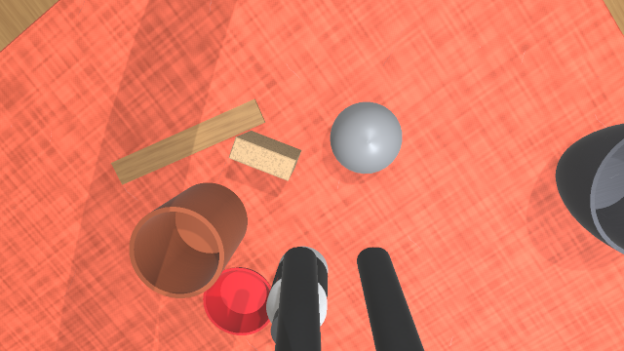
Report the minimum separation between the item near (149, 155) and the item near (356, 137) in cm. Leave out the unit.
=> 6.0
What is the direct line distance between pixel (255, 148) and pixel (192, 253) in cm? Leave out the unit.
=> 13.1
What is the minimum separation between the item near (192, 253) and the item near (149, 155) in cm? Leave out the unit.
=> 2.6
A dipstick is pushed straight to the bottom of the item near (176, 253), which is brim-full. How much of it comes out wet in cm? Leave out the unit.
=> 8.0
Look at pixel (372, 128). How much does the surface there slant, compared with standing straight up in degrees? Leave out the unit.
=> 69
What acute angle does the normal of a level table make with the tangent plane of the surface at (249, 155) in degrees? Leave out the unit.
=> 90
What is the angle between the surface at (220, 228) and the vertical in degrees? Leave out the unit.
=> 1
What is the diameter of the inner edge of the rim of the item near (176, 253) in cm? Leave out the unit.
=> 6.2
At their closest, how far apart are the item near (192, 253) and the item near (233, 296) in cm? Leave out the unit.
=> 0.8
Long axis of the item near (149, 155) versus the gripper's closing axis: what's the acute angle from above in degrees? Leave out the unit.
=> 24
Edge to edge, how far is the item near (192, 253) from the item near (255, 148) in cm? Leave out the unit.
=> 4.0
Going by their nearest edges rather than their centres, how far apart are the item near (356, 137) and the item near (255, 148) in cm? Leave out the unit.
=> 2.6
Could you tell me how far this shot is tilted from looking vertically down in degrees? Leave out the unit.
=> 11
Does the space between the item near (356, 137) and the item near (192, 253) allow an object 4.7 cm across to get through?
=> Yes.
